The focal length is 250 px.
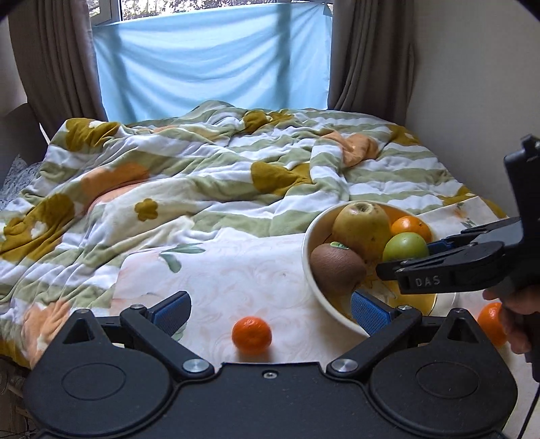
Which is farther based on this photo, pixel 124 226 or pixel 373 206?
pixel 124 226

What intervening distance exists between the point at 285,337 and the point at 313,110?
1152 mm

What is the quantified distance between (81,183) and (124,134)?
233mm

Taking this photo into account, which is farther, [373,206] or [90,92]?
[90,92]

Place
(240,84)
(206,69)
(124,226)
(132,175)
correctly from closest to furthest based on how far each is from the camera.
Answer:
(124,226) → (132,175) → (206,69) → (240,84)

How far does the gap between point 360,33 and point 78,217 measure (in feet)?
4.750

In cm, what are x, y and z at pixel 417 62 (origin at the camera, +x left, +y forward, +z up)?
(-76.4, 90.6, 89.8)

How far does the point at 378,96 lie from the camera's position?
1.176 metres

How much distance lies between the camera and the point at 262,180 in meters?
0.668

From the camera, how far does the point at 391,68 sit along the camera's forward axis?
1.037m

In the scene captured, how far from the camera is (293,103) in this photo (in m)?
1.336

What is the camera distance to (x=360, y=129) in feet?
3.229

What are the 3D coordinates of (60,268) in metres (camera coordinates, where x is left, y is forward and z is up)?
(0.574, 0.505, -0.088)

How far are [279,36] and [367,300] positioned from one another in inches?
56.34

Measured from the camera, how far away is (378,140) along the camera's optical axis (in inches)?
34.55

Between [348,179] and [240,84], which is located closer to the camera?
[348,179]

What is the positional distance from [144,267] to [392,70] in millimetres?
1465

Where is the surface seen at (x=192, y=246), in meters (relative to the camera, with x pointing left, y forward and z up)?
(0.105, 0.329, -0.014)

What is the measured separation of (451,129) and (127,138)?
132.1 cm

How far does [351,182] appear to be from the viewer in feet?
2.455

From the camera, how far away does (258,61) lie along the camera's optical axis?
1131 millimetres

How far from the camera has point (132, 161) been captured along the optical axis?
0.682 m

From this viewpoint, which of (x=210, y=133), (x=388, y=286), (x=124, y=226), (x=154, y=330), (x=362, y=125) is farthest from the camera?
(x=362, y=125)
